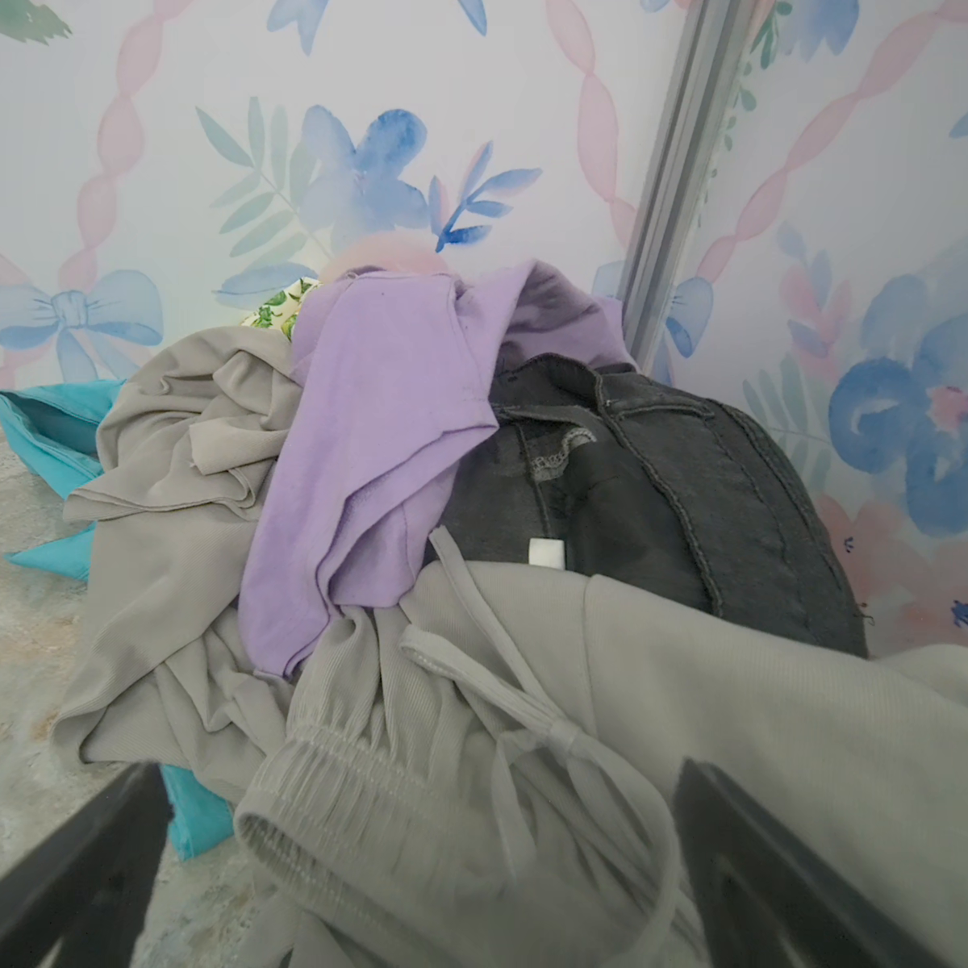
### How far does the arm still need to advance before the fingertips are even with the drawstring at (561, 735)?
~5.2 cm

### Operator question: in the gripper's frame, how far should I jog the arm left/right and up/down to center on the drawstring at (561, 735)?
right 4.4 cm, then down 5.1 cm

